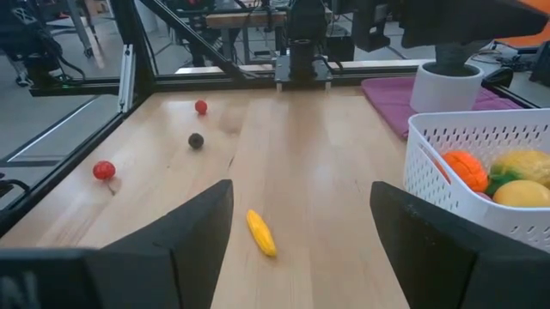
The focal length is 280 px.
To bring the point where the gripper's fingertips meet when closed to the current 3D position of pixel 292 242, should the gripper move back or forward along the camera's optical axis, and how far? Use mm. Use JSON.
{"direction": "forward", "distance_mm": 172}

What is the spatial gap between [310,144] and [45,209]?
0.36m

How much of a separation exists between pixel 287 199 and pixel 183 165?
0.551ft

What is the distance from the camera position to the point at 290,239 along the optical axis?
286 millimetres

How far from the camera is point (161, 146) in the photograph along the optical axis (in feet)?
1.49

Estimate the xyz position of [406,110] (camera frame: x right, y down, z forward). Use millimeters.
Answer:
(240, -76, 502)

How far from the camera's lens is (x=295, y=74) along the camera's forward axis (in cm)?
62.4

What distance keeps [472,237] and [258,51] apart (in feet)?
11.23

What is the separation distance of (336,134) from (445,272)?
0.40 meters

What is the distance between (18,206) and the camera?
33.6 centimetres

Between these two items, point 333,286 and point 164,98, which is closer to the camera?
point 333,286

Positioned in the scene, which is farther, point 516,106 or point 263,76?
point 263,76

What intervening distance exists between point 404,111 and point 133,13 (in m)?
0.57

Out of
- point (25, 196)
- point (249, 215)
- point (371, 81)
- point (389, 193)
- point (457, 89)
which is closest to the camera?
point (389, 193)

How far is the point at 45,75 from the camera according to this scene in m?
0.64

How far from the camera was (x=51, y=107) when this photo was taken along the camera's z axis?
9.108ft

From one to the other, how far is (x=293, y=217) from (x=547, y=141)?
302 millimetres

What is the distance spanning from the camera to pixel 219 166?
40.0 cm

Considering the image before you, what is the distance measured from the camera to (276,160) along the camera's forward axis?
406 mm

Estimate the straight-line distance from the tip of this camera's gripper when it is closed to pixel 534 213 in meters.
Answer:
0.18

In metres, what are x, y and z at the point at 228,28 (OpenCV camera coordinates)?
(-0.313, -0.845, 1.891)

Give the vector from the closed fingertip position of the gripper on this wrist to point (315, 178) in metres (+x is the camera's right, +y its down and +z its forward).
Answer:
(0.045, 0.015, 0.258)

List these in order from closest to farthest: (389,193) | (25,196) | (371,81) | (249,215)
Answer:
(389,193) < (249,215) < (25,196) < (371,81)

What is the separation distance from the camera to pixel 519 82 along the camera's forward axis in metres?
2.81

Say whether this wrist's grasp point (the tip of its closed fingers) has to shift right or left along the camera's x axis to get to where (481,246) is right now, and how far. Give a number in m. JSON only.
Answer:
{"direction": "right", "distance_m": 0.035}

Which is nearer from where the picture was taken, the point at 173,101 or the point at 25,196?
the point at 25,196

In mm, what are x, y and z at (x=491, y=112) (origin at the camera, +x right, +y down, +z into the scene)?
(242, -44, 305)
